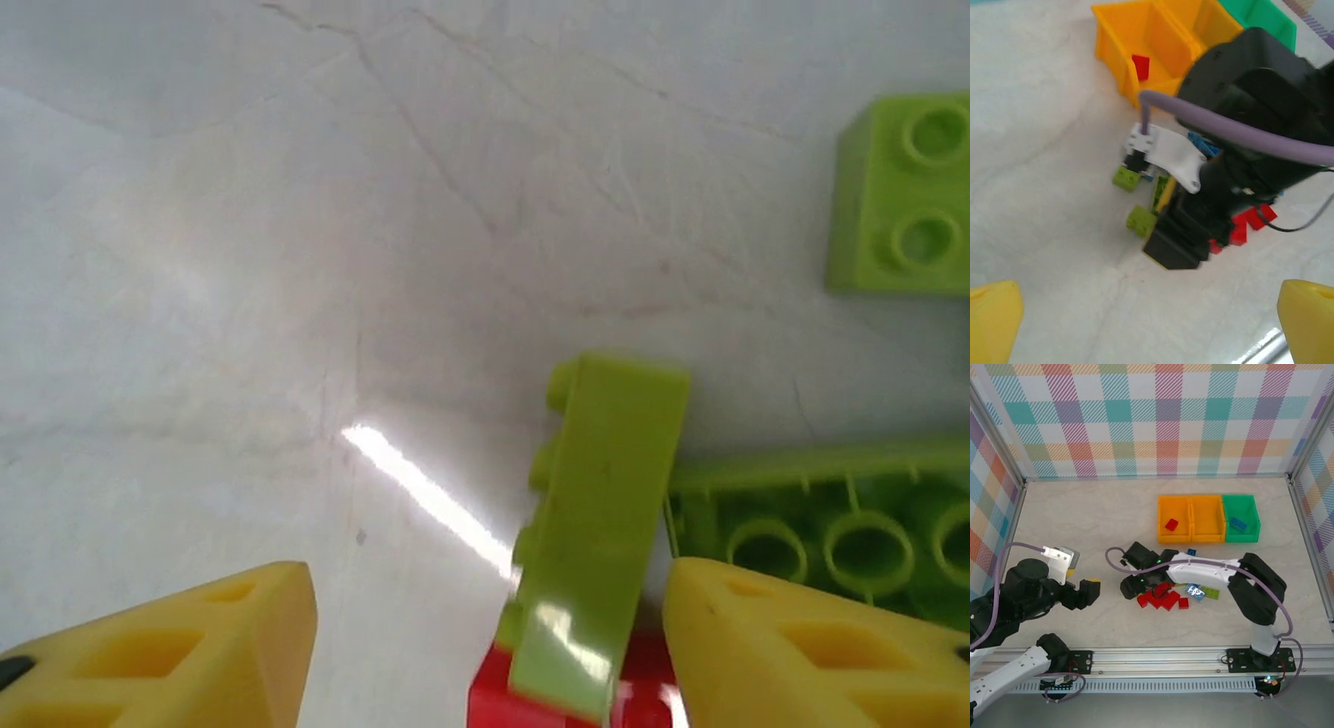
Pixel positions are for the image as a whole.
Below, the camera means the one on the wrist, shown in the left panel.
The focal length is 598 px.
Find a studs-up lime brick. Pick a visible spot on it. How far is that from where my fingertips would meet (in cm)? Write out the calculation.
Where the fingertips would meet: at (487, 591), depth ≈ 9.3 cm
Studs-up lime brick: at (905, 190), depth ≈ 9.7 cm
Forward = object depth - fingertip depth = 9.7 - 9.3 = 0.4 cm
Right of the fingertips ≈ 6.9 cm
Down from the fingertips ≈ -6.4 cm
Distance = √(forward² + right² + down²) = √(0.4² + 6.9² + (-6.4)²) = 9.4 cm
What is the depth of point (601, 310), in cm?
13.0
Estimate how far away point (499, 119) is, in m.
0.133
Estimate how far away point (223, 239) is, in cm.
15.7
